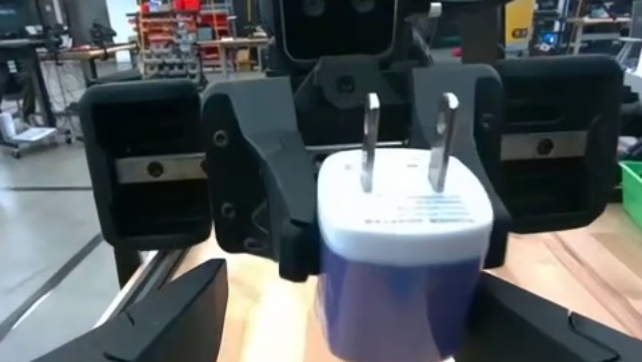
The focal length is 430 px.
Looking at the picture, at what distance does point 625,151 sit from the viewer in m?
0.566

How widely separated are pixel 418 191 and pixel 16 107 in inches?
184.19

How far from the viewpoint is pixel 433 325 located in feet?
0.263

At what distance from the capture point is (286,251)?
8.7 centimetres

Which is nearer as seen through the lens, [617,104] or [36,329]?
[617,104]

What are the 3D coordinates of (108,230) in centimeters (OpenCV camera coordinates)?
(-7.4, 1.7, 14.6)

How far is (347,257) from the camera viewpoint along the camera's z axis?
7.4cm

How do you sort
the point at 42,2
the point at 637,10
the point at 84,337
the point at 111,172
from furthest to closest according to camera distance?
the point at 637,10 → the point at 42,2 → the point at 111,172 → the point at 84,337

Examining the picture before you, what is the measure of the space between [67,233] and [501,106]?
8.652 ft

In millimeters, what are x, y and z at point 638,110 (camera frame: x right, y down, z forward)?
(554, -123, 791)

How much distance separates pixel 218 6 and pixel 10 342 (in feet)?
12.343

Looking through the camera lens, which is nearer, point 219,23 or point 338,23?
point 338,23

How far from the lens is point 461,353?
0.095m

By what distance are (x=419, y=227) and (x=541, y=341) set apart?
2.6 centimetres

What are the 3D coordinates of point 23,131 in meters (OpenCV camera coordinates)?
(-2.673, -0.446, 3.701)

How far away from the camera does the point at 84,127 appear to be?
0.139m

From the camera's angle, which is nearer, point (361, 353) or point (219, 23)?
point (361, 353)

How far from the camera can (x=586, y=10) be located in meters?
4.337

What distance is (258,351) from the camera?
1.076ft

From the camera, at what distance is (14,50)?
326.5 centimetres

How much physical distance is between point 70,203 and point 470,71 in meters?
3.034

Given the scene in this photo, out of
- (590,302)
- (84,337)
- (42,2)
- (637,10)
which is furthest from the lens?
(637,10)
